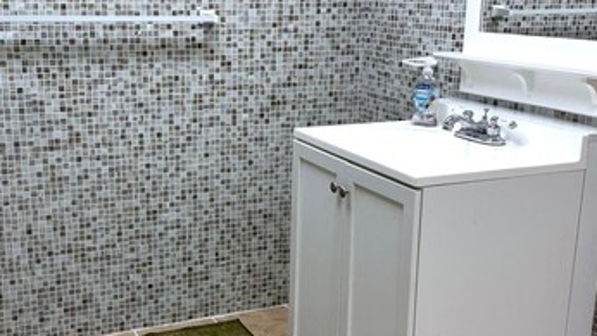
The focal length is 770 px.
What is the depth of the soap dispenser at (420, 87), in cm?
251.6
